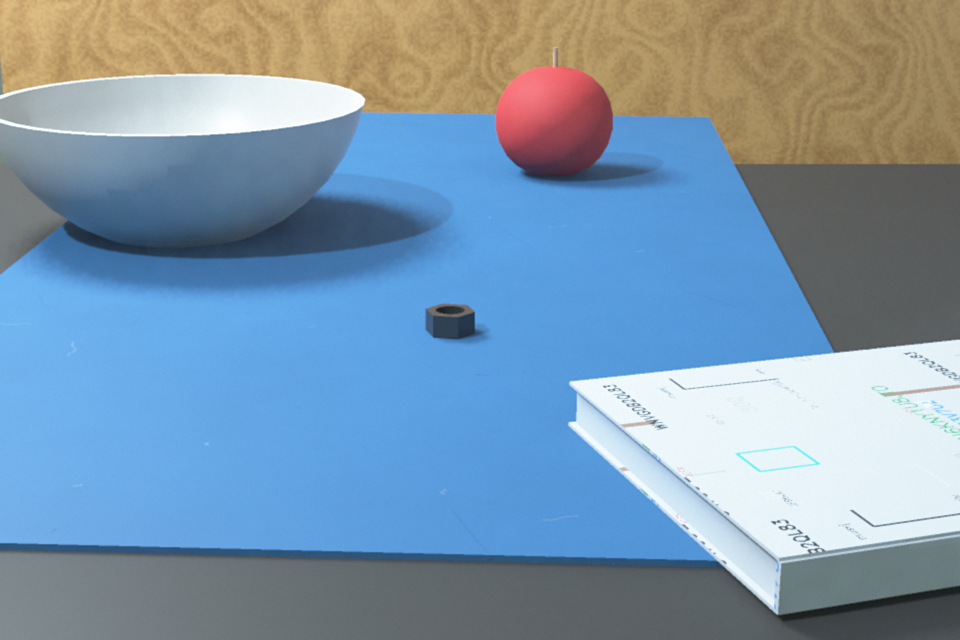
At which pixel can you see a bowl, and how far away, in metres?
(177, 169), 0.657 metres

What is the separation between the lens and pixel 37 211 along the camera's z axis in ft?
2.565

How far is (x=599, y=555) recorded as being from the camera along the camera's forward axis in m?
0.411

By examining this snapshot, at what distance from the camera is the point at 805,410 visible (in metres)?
0.473

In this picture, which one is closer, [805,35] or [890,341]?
[890,341]

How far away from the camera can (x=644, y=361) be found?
0.561 meters

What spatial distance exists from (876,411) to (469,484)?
0.399 ft

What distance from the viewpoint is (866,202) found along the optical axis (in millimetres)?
812

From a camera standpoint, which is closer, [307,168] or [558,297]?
[558,297]

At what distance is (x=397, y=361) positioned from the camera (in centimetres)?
56.0

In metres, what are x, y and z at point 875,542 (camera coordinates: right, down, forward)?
(0.094, 0.053, 0.386)

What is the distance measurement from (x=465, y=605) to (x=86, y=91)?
47.3 cm

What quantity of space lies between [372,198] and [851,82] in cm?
57.6

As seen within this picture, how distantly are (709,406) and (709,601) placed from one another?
95 mm

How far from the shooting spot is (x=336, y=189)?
82.4 centimetres

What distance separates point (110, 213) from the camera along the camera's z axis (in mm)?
678

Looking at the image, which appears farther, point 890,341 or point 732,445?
point 890,341

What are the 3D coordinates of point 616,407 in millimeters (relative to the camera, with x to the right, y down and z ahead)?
(40, 26, 475)
